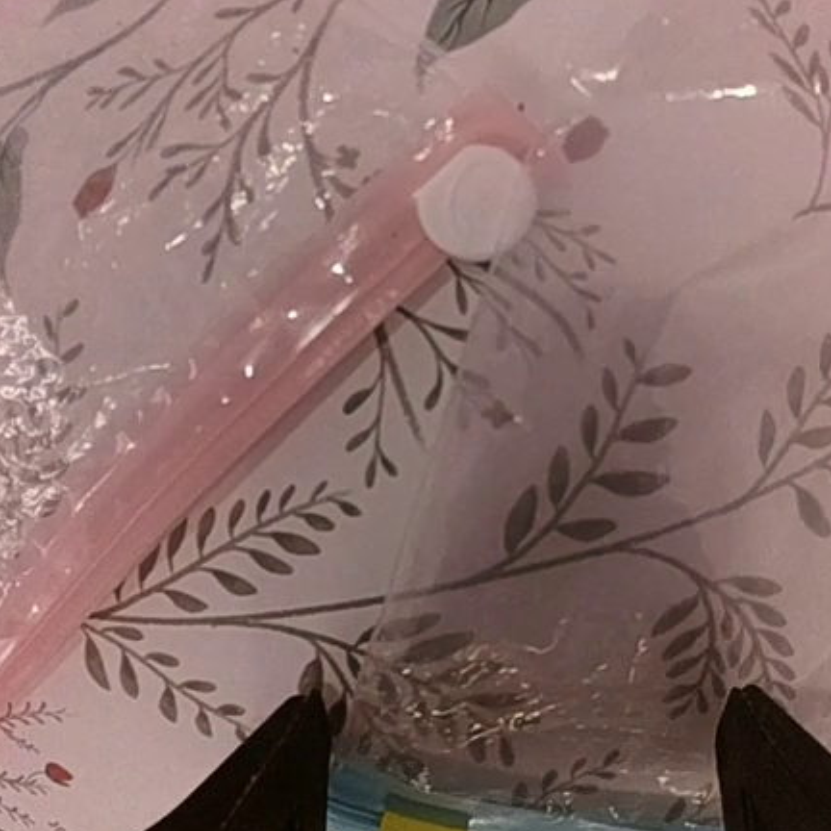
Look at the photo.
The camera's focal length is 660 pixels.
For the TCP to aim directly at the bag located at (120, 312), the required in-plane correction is 2.6 inches to the left and 2.3 inches up.
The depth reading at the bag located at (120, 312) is 3.7 inches.
